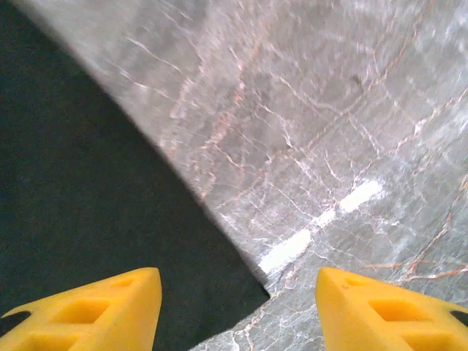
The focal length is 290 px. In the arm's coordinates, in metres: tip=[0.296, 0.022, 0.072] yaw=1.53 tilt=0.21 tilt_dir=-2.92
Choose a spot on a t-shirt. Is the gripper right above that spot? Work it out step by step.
T-shirt: at (88, 197)
Spot straight below the gripper: (244, 212)
Error right in the picture ≈ -0.081 m
Error up in the picture ≈ 0.008 m
Picture right, in the arm's axes = (cos(yaw), sin(yaw)) = (cos(1.53), sin(1.53)) = (0.041, 0.999)
Picture up, in the arm's axes = (-sin(yaw), cos(yaw)) = (-0.999, 0.041)
Move = error right · picture right + error up · picture up = -0.081 · (0.041, 0.999) + 0.008 · (-0.999, 0.041) = (-0.011, -0.081) m
Target = tip + move = (0.296, 0.022) + (-0.011, -0.081) = (0.285, -0.059) m
Length of the move = √((-0.011)² + (-0.081)²) = 0.082 m
Lined up (within 0.02 m)? 0.082 ≥ 0.02, so no
